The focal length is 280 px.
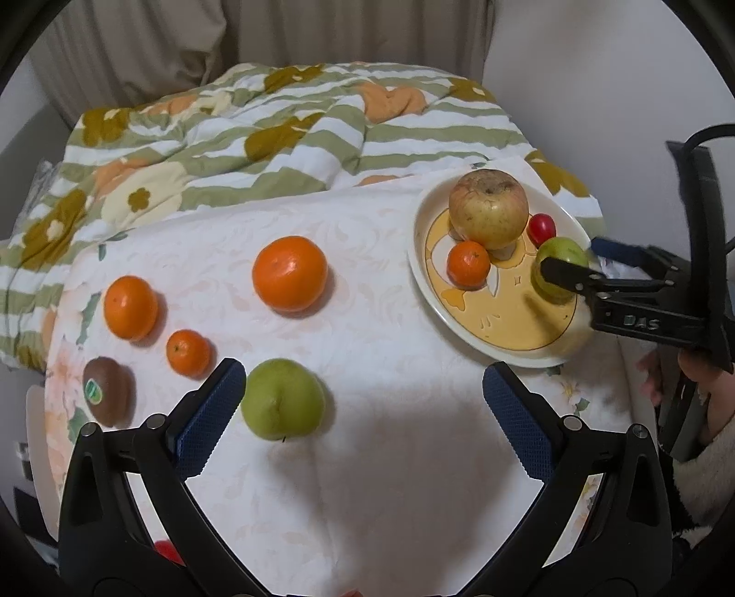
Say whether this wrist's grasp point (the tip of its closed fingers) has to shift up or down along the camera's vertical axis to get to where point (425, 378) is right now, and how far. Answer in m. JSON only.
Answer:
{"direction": "down", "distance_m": 0.037}

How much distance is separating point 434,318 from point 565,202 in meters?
0.41

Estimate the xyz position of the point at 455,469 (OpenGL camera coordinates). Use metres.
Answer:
(0.065, -0.135, -0.163)

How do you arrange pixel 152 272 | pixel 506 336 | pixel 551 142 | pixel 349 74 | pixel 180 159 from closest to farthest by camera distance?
pixel 506 336 < pixel 152 272 < pixel 180 159 < pixel 551 142 < pixel 349 74

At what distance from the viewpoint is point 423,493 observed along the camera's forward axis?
0.15 meters

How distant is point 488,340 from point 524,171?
240mm

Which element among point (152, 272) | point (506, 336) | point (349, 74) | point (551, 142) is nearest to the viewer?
point (506, 336)

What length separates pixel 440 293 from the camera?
223 millimetres

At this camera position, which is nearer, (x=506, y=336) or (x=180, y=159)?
(x=506, y=336)

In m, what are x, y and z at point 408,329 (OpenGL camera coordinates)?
(0.033, -0.037, -0.216)

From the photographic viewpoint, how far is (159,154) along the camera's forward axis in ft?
1.97

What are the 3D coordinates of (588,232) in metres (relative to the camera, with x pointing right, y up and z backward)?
(0.427, 0.095, -0.415)

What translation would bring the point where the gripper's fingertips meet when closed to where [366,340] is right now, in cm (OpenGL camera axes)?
(0.1, -0.9, -8.0)

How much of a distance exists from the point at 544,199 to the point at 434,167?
31.2 centimetres

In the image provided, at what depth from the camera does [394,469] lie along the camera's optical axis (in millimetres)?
165

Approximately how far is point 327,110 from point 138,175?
1.721 feet

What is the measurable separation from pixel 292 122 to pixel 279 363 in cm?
65.3

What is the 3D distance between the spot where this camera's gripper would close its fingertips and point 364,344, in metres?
0.08

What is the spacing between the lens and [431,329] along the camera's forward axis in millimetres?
215

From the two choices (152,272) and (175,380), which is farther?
(152,272)

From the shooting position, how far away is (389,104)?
67.6 cm

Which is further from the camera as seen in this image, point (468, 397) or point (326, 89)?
point (326, 89)

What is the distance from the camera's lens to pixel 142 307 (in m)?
0.18

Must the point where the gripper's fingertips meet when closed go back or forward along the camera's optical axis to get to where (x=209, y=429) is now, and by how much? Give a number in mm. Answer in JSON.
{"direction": "back", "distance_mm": 58}

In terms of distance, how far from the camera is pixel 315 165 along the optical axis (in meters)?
0.49

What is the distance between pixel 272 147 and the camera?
1.886 ft

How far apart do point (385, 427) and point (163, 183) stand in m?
0.70
